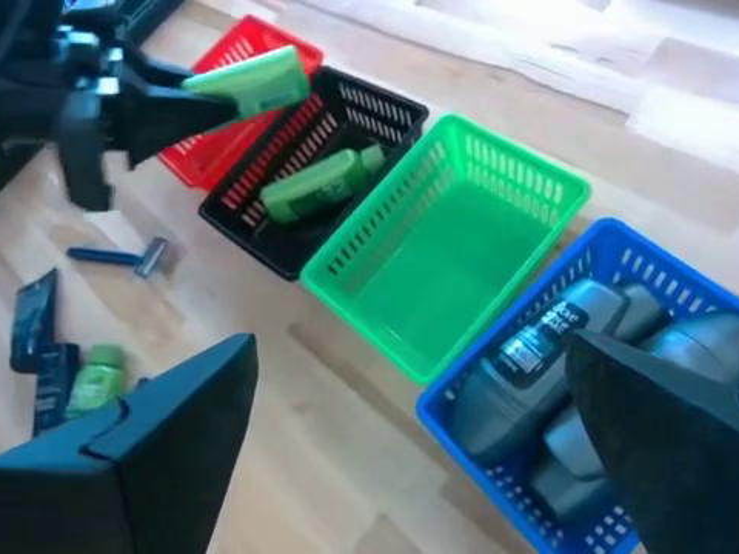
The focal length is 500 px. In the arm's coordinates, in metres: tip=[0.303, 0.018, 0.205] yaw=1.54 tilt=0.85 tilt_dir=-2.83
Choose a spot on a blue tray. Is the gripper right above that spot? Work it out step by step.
Blue tray: pixel (613, 254)
Going straight down, the gripper lands at: (514, 440)
Offset right in the picture ≈ 0.062 m
Offset up in the picture ≈ 0.102 m
Picture right, in the arm's axes = (cos(yaw), sin(yaw)) = (cos(1.54), sin(1.54)) = (0.031, 1.000)
Picture up, in the arm's axes = (-sin(yaw), cos(yaw)) = (-1.000, 0.031)
Move = offset right × picture right + offset up × picture up = 0.062 × (0.031, 1.000) + 0.102 × (-1.000, 0.031) = (-0.100, 0.065) m
New position = tip + move = (0.303, 0.018) + (-0.100, 0.065) = (0.203, 0.083) m
Distance to move = √((-0.100)² + 0.065²) = 0.119 m
Lined up (within 0.02 m)? 0.119 ≥ 0.02, so no
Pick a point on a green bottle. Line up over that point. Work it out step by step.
Green bottle: pixel (325, 183)
Going straight down, the gripper lands at: (514, 440)
Offset right in the picture ≈ -0.116 m
Offset up in the picture ≈ 0.183 m
Picture right, in the arm's axes = (cos(yaw), sin(yaw)) = (cos(1.54), sin(1.54)) = (0.031, 1.000)
Picture up, in the arm's axes = (-sin(yaw), cos(yaw)) = (-1.000, 0.031)
Move = offset right × picture right + offset up × picture up = -0.116 × (0.031, 1.000) + 0.183 × (-1.000, 0.031) = (-0.187, -0.110) m
New position = tip + move = (0.303, 0.018) + (-0.187, -0.110) = (0.116, -0.092) m
Distance to move = √((-0.187)² + (-0.110)²) = 0.217 m
Lined up to begin with (within 0.02 m)? 0.217 ≥ 0.02, so no
